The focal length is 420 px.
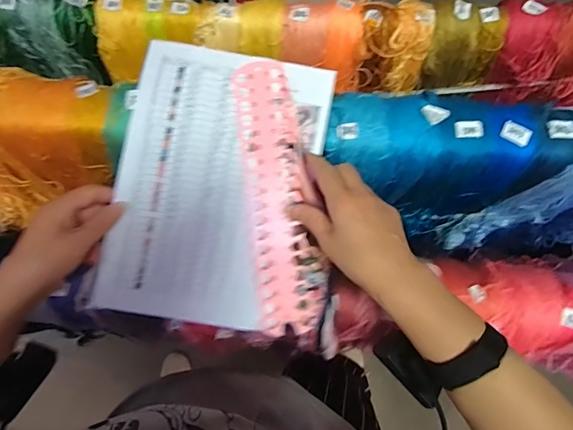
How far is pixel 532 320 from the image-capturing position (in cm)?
45.3

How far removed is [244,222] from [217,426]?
0.644ft

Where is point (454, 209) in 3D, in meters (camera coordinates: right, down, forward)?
(0.255, -0.009, 0.628)

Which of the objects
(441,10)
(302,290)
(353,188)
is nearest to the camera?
(353,188)

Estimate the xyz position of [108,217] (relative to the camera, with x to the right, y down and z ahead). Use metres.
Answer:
(-0.183, 0.002, 0.437)

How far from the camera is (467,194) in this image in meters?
0.56

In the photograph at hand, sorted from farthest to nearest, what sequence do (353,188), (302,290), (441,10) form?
1. (441,10)
2. (302,290)
3. (353,188)

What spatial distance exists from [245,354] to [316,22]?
492 mm

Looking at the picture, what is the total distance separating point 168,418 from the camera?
1.170 ft

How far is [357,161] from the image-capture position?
18.37 inches

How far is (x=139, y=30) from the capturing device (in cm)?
58.3

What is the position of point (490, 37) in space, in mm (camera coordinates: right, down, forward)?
(289, -252, 574)

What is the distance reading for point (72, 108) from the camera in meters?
0.45

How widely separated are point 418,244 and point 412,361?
1.388 feet

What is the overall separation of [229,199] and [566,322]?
391 millimetres

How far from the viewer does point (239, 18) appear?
57.9 cm

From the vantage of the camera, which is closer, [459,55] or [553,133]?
[553,133]

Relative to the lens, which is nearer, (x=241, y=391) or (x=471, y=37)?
(x=241, y=391)

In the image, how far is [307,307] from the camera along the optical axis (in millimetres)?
450

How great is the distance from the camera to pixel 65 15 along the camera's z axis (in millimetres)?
569

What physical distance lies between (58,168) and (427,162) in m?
0.45

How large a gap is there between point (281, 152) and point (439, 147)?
0.573 ft

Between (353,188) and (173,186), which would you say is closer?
(353,188)
